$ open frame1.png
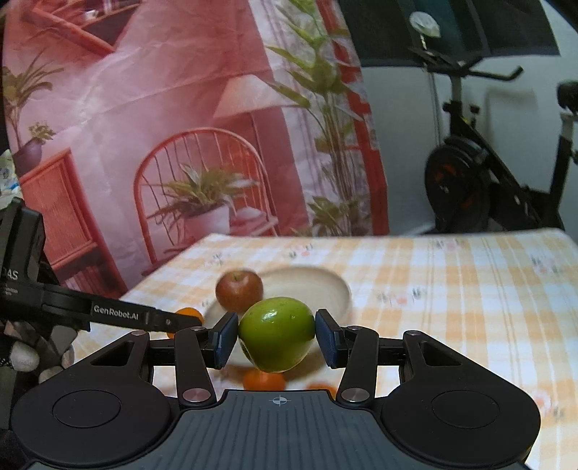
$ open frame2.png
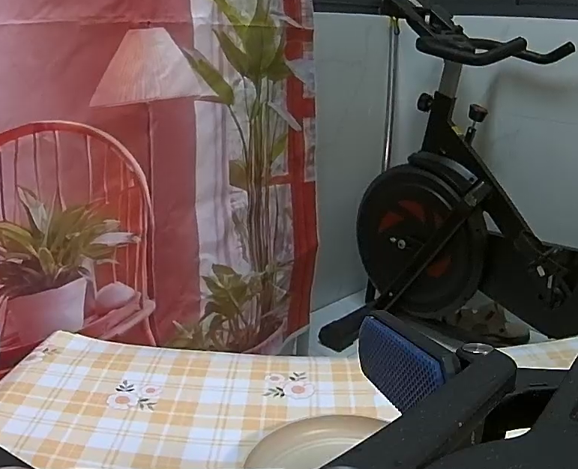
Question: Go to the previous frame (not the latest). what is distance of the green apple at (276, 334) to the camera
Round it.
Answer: 12 cm

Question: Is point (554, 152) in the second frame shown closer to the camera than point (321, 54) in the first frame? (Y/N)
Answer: N

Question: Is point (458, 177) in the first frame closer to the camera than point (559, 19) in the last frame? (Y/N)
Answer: Y

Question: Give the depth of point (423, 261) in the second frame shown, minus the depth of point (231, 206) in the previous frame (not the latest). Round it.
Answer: 84 cm

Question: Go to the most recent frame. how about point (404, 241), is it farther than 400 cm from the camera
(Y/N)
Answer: N

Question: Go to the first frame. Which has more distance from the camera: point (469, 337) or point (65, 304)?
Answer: point (469, 337)

